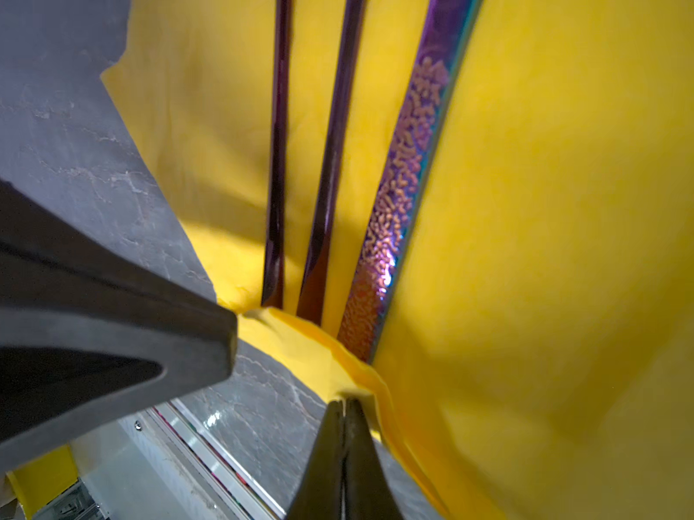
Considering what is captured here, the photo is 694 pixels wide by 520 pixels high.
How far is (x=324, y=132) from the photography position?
0.280 feet

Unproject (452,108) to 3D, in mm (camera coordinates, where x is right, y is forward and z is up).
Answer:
(24, 66, 33)

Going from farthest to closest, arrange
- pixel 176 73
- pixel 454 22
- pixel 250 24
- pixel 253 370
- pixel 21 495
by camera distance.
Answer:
pixel 21 495 → pixel 253 370 → pixel 176 73 → pixel 250 24 → pixel 454 22

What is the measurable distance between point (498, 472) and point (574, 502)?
0.017 metres

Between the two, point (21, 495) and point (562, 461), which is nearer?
point (562, 461)

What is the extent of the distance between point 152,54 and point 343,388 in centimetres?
14.3

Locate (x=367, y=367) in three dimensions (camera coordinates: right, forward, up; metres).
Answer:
(0.007, 0.096, -0.033)

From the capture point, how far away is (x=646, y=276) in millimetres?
56

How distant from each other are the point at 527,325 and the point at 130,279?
0.093 meters

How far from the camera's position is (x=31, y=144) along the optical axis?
248 mm

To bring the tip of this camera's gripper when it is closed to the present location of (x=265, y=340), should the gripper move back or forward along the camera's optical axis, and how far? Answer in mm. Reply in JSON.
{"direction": "forward", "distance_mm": 27}

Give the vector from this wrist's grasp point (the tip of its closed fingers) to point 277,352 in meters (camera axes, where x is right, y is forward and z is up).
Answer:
(-0.026, 0.025, 0.011)

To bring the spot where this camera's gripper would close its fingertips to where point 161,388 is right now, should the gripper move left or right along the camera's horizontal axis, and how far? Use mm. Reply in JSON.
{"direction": "left", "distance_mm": 43}

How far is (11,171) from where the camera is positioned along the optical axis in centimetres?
30.7

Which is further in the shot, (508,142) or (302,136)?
(302,136)

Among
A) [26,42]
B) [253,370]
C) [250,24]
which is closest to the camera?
[250,24]

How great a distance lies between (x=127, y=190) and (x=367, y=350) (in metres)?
0.170

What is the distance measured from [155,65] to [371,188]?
10.9cm

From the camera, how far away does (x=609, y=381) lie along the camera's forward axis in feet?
0.209

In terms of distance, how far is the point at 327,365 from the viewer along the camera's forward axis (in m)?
0.103

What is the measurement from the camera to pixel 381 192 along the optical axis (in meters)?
0.078

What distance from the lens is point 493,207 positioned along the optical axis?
0.220ft

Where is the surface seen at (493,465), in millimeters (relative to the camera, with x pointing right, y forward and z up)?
(40, 83, -53)

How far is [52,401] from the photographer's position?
0.227 feet

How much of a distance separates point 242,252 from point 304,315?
3.7 centimetres

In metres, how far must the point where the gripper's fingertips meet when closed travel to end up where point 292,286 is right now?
0.045

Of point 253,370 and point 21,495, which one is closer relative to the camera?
point 253,370
